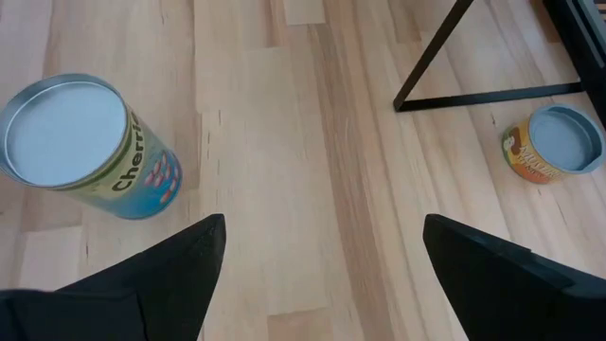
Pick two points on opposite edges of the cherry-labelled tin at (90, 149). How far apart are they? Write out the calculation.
Physical size ≈ 6.1 cm
Edge pixels: (75, 193), (112, 87)
Size in pixels = √((112 - 75)² + (193 - 87)²) = 112 px
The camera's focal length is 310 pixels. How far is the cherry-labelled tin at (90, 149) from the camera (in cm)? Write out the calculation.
Depth = focal length × physical size / size in pixels = 310 × 6.1 / 112 = 16.9 cm
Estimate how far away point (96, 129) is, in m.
0.164
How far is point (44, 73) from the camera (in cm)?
28.0
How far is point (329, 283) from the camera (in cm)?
23.7
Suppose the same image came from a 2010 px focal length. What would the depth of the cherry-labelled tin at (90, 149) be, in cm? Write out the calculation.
Depth = focal length × physical size / size in pixels = 2010 × 6.1 / 112 = 109.5 cm
